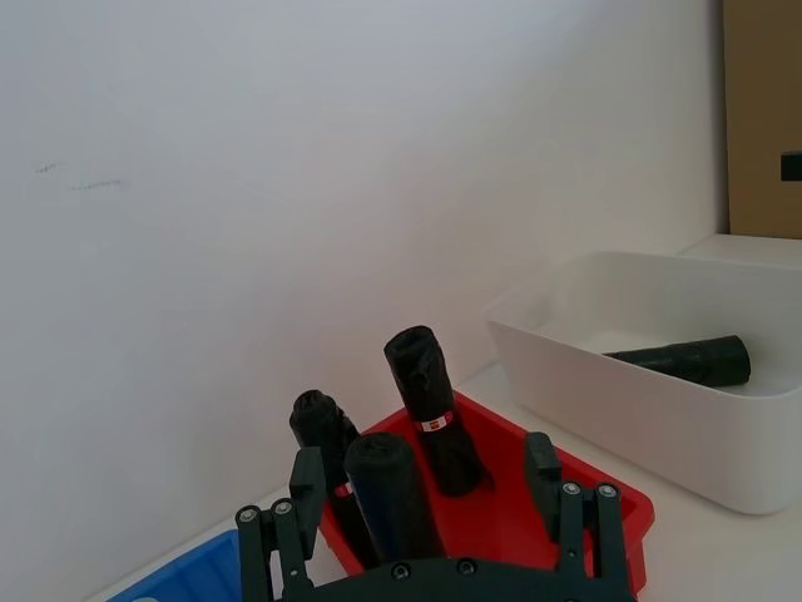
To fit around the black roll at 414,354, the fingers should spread 4 centimetres.
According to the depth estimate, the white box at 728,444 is 33 centimetres from the camera.
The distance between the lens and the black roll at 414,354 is 39 centimetres.
